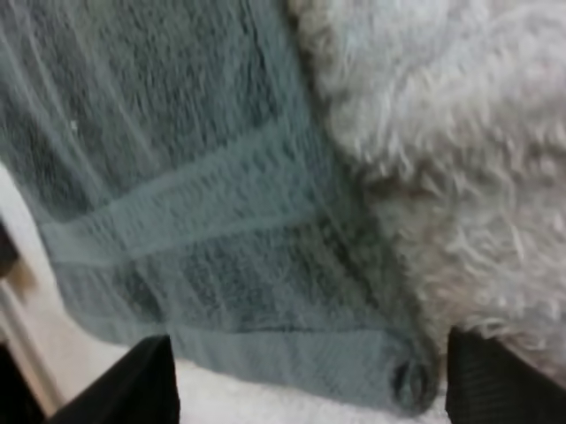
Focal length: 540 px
Point (387, 197) is how far from the camera? [mm]

Close to 122 mm.

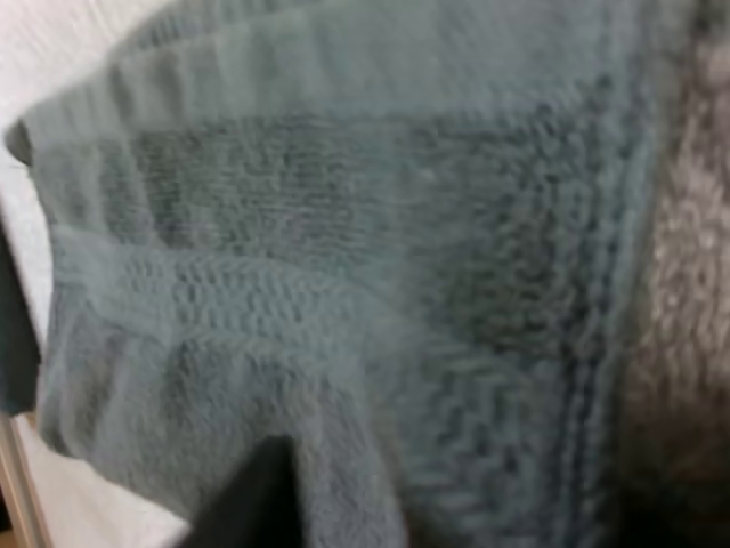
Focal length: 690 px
Point (33, 50) is how far from the camera? [mm]

Close to 246 mm.

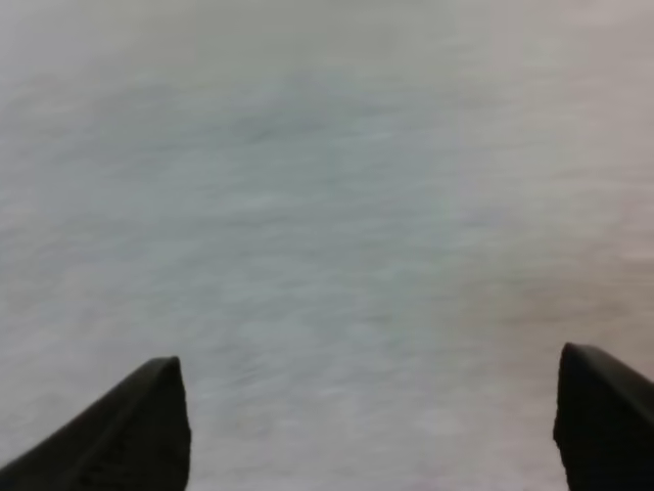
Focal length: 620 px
Point (561, 237) is how far from the camera? [mm]

Close to 367 mm.

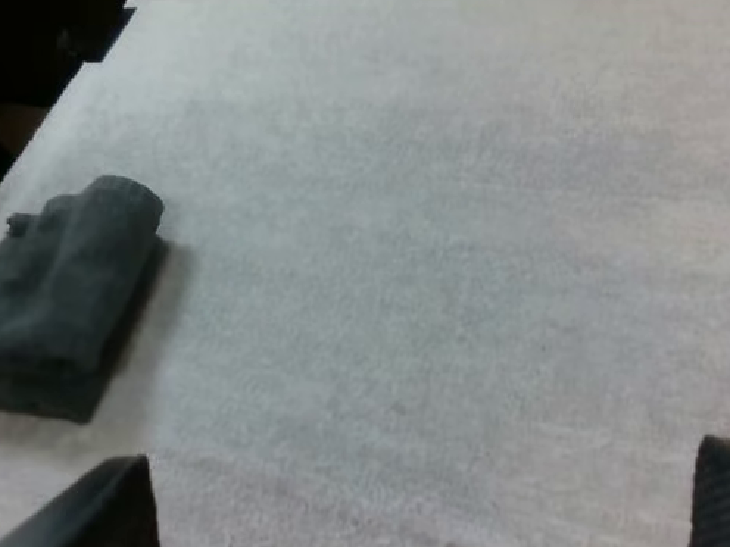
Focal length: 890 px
Point (274, 243) is how far from the camera? [mm]

Close to 655 mm.

